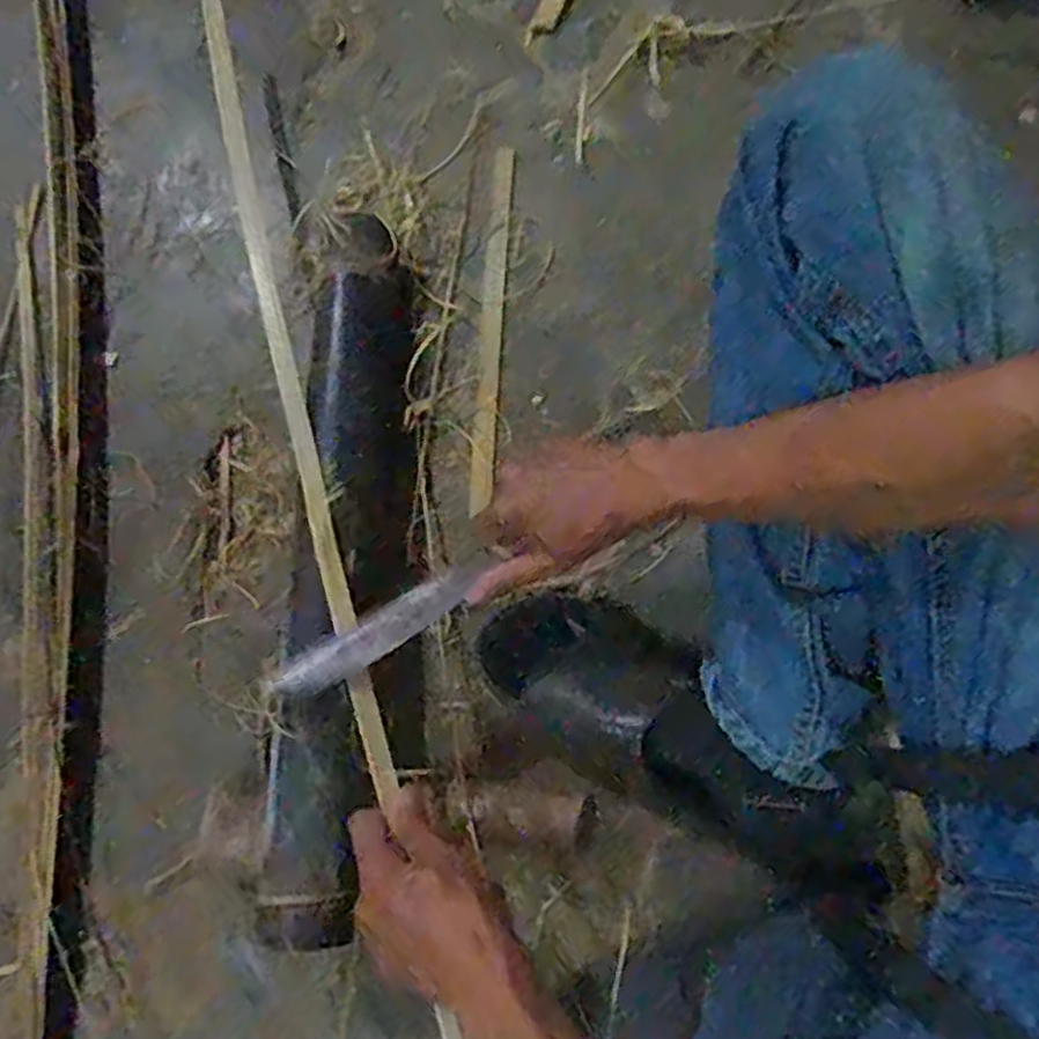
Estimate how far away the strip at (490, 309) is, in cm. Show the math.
Edge pixels: (504, 146), (478, 513)
Real span ~ 32.6 cm
Apparent span = sqrt((504 - 478)**2 + (513 - 146)**2) = 368 px
Focal length ~ 810 px
Depth = focal length * real span / apparent span = 810 * 32.6 / 368 = 71.8 cm
